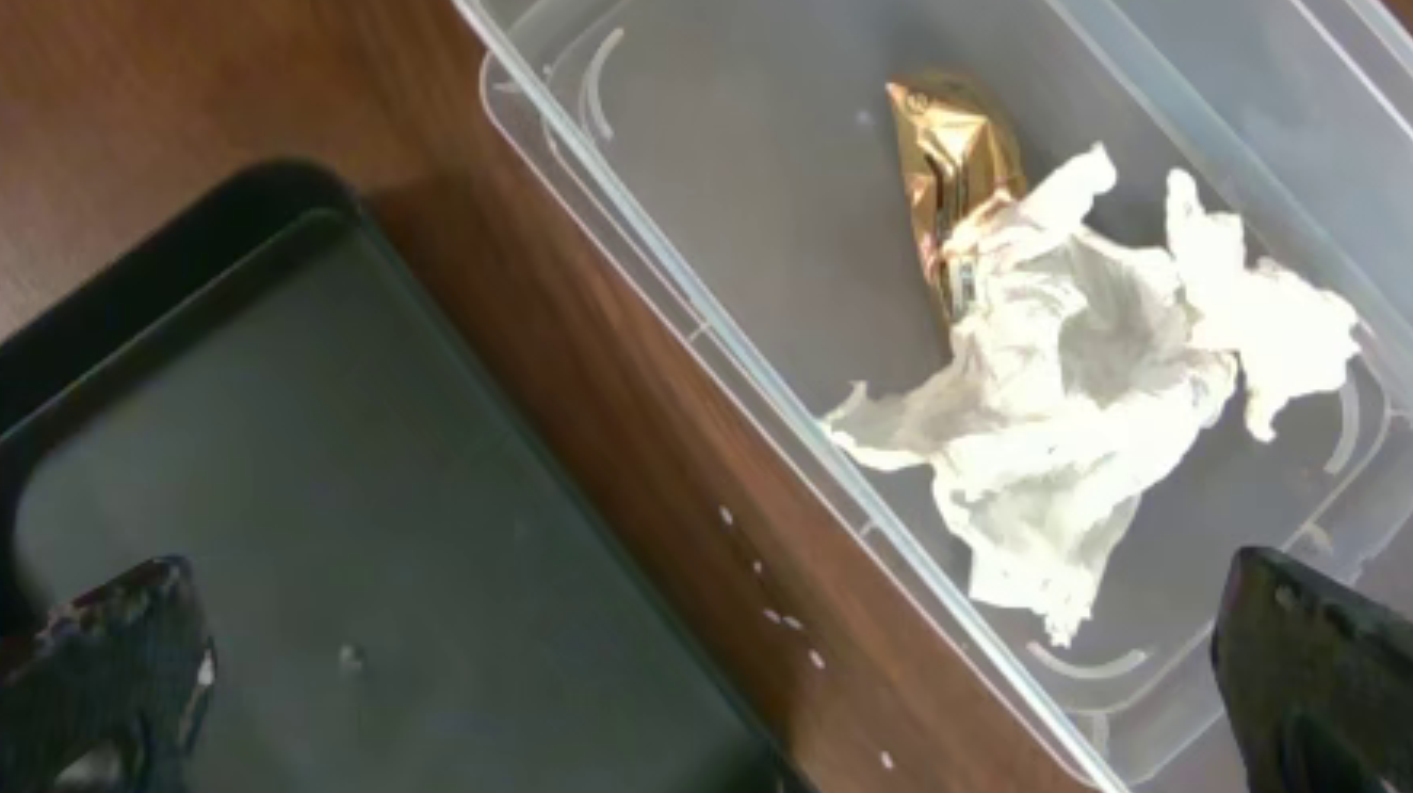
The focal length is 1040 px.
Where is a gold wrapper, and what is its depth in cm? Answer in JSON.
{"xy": [957, 145], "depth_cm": 33.3}
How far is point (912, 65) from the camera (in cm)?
36.7
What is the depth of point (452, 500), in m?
0.336
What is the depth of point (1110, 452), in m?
0.307
